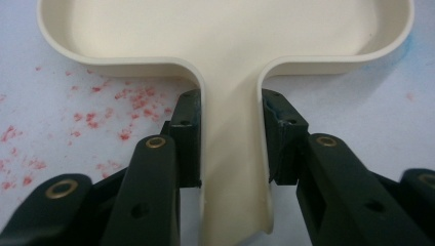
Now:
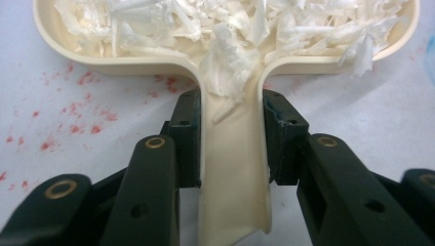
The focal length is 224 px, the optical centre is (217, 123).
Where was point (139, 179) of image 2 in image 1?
on the gripper
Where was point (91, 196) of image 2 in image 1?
on the gripper
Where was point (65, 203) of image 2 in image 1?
on the gripper
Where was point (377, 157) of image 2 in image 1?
hidden
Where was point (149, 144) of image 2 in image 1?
on the gripper
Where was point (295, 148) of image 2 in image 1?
on the gripper
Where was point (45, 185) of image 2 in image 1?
on the gripper
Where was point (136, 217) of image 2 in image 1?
on the gripper
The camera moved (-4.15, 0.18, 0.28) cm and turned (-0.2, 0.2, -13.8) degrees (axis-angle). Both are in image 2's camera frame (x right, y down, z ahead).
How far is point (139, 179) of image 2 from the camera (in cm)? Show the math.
In image 1: it moves with the camera, so can't triangulate
Depth ≈ 5.8 cm
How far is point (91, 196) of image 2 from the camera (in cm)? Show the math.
In image 1: it moves with the camera, so can't triangulate
Depth ≈ 5.7 cm
